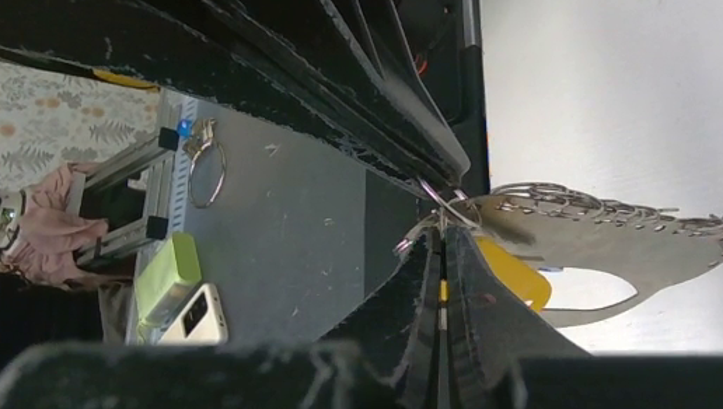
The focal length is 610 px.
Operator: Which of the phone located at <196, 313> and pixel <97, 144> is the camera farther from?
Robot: Pixel <97, 144>
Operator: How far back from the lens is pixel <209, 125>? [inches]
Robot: About 31.4 in
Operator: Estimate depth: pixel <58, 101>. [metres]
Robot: About 2.478 m
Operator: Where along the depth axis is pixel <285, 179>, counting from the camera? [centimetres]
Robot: About 64.8 cm
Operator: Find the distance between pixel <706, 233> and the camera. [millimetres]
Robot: About 212 mm
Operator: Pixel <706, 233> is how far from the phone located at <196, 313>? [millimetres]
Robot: About 589 mm
